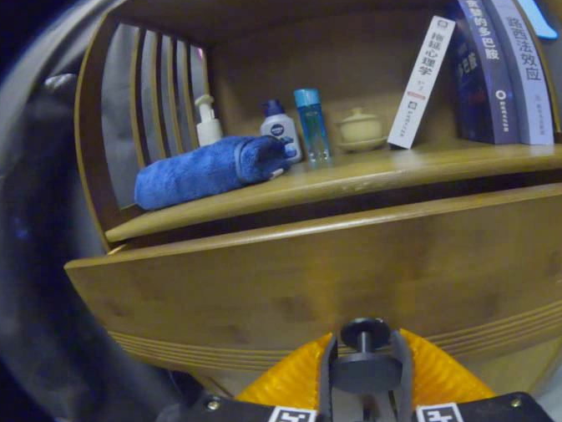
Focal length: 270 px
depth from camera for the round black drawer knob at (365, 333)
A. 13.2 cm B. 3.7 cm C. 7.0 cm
A.
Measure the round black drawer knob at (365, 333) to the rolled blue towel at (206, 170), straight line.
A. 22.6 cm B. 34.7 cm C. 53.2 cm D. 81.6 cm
A.
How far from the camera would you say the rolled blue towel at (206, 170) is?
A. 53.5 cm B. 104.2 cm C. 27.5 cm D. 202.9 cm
C.
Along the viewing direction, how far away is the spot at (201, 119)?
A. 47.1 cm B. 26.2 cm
A.
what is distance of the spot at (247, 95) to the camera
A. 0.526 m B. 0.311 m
A.
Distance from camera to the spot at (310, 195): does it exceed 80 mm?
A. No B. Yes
B.
